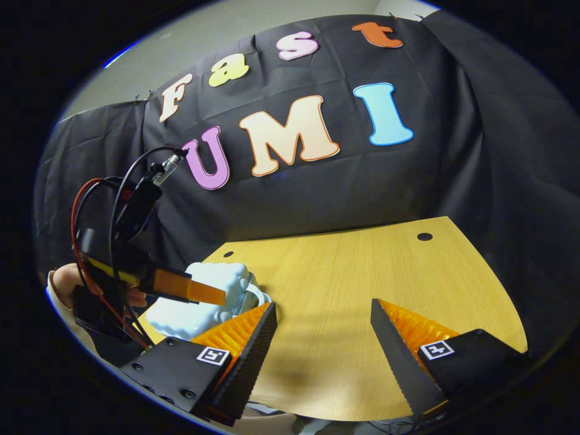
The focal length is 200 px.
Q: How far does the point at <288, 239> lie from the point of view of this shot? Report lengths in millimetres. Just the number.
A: 862
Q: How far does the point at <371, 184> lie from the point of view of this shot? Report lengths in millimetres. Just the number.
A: 671
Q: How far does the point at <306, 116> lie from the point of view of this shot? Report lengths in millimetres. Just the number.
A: 663
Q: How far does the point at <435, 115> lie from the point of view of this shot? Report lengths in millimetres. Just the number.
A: 487
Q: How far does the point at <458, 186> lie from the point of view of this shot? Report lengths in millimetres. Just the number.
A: 553
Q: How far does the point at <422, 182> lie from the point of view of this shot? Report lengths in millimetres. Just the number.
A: 602
